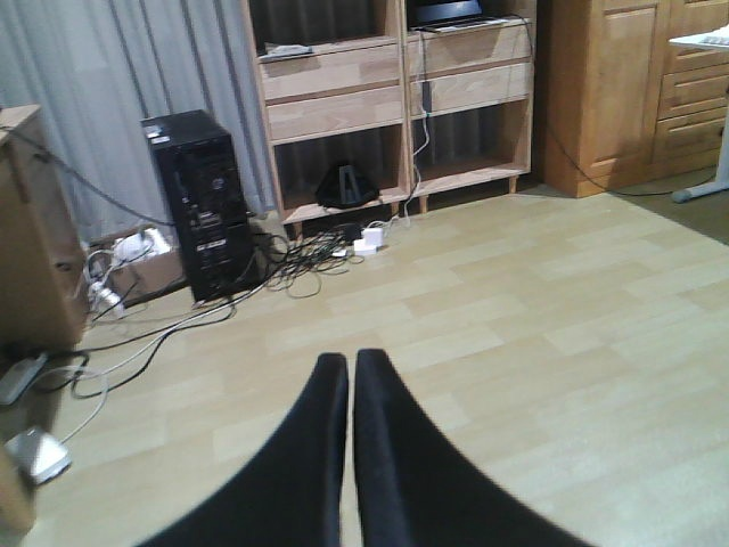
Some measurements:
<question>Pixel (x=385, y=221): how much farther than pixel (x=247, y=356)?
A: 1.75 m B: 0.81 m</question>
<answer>B</answer>
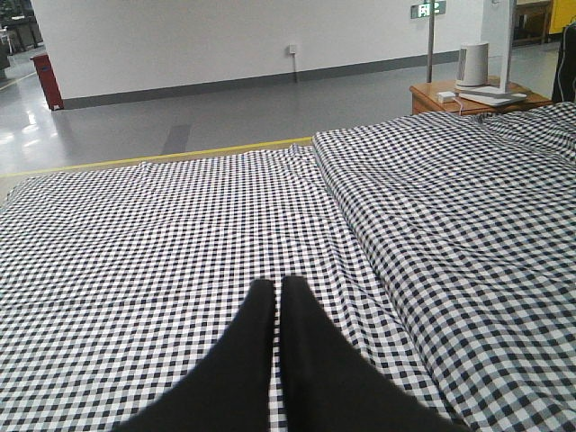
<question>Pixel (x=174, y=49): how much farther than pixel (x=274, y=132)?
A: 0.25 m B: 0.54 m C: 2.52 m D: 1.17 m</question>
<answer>D</answer>
